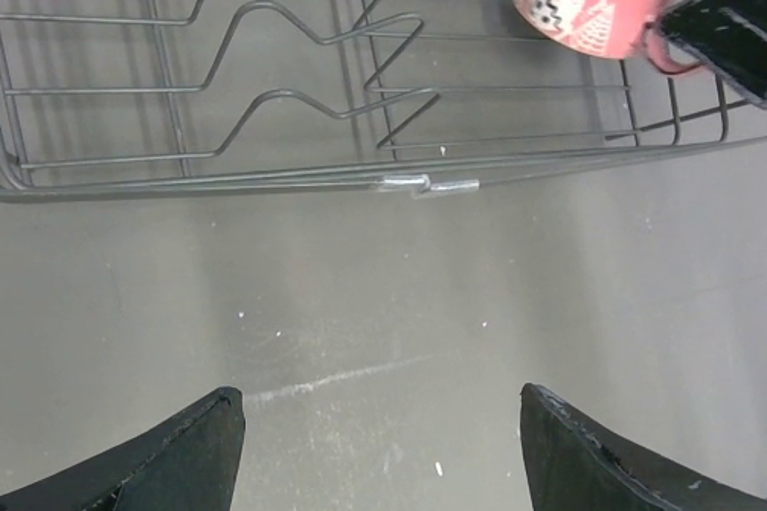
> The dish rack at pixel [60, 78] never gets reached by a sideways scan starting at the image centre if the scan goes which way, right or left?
Right
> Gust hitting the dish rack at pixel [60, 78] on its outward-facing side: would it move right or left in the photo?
Right
